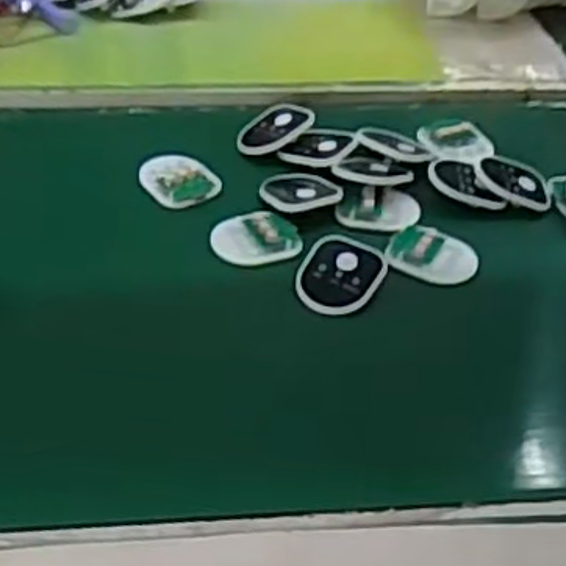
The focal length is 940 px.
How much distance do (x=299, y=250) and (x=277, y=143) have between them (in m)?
0.124

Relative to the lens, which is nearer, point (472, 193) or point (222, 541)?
point (222, 541)

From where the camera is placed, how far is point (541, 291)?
614 mm

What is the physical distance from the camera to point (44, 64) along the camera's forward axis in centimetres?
76.3

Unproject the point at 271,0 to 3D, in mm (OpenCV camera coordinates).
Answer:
(-11, -248, 857)

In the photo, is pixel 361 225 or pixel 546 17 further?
pixel 546 17

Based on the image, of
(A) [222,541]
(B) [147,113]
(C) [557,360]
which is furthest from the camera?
(B) [147,113]

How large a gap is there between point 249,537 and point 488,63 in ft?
1.694

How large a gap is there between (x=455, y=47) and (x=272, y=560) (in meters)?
0.539

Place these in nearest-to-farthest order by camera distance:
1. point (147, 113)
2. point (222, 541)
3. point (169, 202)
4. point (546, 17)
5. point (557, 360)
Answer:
point (222, 541), point (557, 360), point (169, 202), point (147, 113), point (546, 17)

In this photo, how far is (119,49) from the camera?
79.0 cm

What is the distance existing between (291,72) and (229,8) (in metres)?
0.103

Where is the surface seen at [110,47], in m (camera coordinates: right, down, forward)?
(-0.144, -0.195, 0.792)

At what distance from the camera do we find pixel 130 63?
0.776 m

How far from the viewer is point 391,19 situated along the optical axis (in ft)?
2.785

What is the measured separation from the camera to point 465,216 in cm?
68.0

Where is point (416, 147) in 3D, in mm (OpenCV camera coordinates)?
(99, -100, 722)

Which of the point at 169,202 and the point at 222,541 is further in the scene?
the point at 169,202

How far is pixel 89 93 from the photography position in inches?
29.42

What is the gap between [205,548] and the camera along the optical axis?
43.6 cm

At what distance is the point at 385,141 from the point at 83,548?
0.408 meters

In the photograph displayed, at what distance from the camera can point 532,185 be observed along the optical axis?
27.56 inches

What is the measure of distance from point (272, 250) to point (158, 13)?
31.3cm
